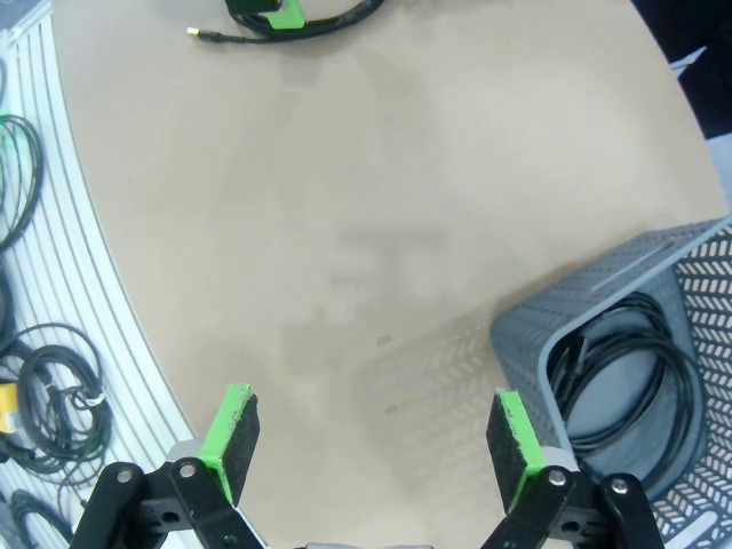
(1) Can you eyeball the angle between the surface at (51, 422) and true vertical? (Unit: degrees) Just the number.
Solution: 78
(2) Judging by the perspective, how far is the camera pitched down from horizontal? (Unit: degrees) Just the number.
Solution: 88
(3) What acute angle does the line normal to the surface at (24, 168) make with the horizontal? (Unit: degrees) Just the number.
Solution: 86
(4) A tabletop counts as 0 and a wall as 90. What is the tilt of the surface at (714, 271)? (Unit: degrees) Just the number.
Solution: 87
